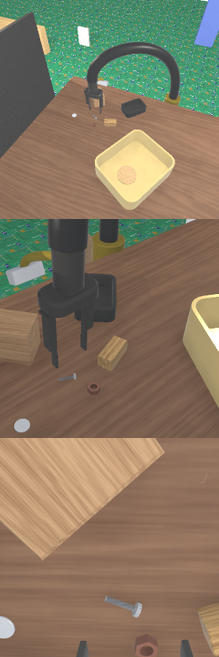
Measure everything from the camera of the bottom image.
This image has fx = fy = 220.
Q: With depth held fixed, what translation aligns the gripper with the nut @ <146, 651> (inches)?
A: 0.5 right, 2.2 down
Q: how far left-right is the bolt @ <127, 605> relative to the hand
[inches]
A: 0.2 left
Q: Would you say the coin @ <0, 626> is less than 6.6 in from the gripper's fingertips? Answer yes or no.
A: Yes
Q: Distance from the jaw tips to the nut @ <146, 651> along the approach axis (inches)? Number only.
A: 1.9
